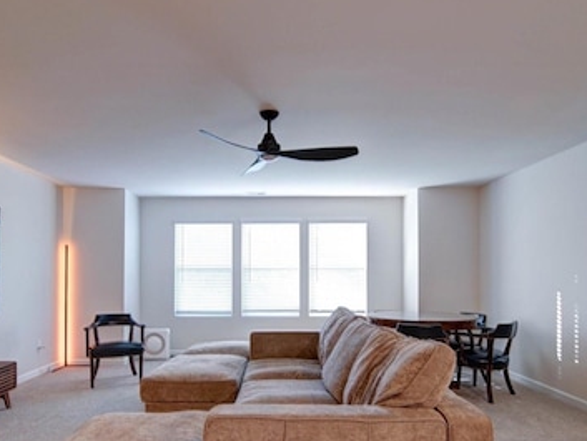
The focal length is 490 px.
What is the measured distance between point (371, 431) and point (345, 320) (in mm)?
1891

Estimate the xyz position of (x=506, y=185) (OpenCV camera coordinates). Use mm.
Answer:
(2638, -402, 6262)

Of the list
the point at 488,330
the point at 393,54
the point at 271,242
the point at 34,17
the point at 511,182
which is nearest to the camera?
the point at 34,17

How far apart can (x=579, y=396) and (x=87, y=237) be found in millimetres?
6187

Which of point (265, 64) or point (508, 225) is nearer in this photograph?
point (265, 64)

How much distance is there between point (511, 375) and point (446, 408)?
15.6ft

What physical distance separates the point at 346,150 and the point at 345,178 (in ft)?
8.62

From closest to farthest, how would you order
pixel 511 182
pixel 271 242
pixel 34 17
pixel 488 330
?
pixel 34 17 → pixel 488 330 → pixel 511 182 → pixel 271 242

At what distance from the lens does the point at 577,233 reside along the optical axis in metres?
4.75

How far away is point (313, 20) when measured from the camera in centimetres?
250

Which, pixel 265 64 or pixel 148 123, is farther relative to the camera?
pixel 148 123

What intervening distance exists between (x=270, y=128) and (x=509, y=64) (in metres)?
1.73

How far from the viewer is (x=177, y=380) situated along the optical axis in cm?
341

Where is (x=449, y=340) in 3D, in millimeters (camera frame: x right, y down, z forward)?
(1739, 1355, 5406)

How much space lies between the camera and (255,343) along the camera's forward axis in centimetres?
435

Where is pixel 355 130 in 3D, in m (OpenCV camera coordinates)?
(0.52, -0.74, 4.28)

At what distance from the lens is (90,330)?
6.23 m

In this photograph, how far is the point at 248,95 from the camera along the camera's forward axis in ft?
11.2

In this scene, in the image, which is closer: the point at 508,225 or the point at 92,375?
the point at 92,375

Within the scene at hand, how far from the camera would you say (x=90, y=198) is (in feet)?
22.4

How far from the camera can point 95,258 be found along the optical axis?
673 cm

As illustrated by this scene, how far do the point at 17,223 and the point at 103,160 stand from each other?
53.4 inches

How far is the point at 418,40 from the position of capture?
2.71 meters
